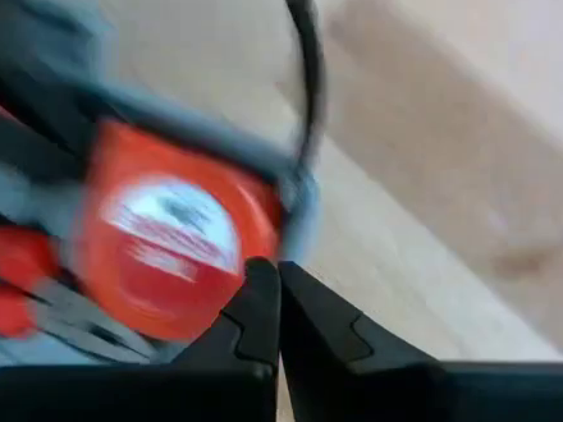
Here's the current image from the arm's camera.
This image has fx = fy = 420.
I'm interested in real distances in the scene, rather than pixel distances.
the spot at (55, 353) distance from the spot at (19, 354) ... 14 mm.
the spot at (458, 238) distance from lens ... 136 mm.
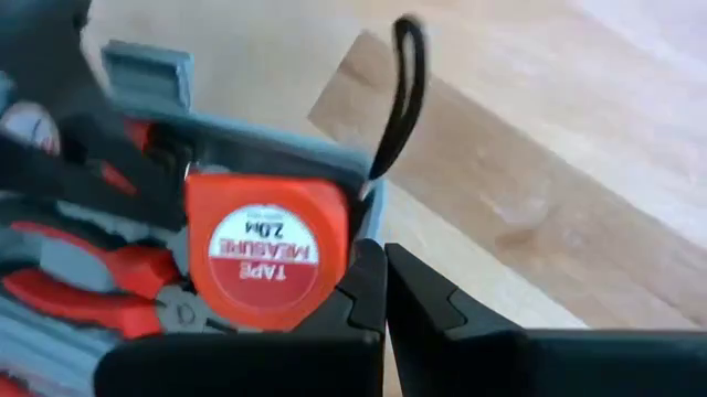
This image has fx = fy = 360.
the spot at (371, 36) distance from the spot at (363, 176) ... 57 mm.
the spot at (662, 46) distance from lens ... 118 mm.
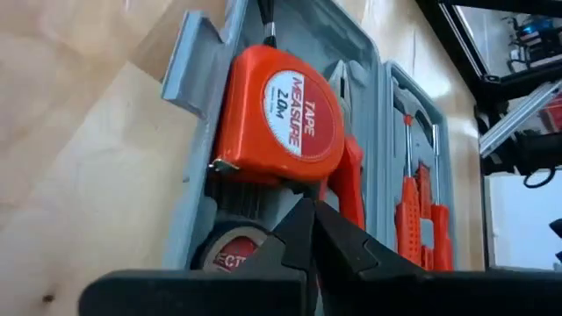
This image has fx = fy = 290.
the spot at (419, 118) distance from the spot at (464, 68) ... 264 mm.
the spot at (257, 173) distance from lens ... 112 mm.
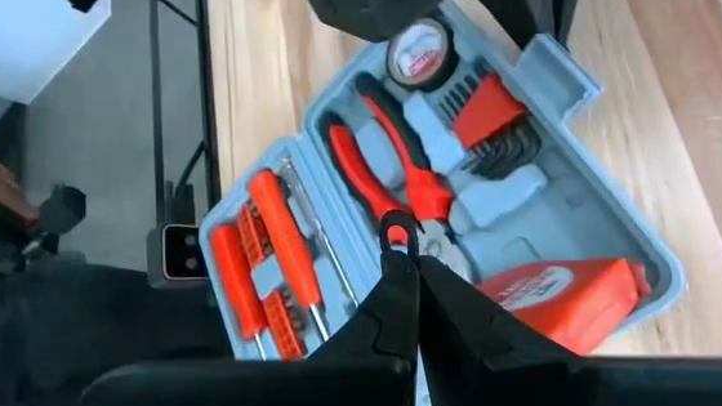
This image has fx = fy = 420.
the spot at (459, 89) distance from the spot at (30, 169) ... 3425 mm.
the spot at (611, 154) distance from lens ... 188 mm.
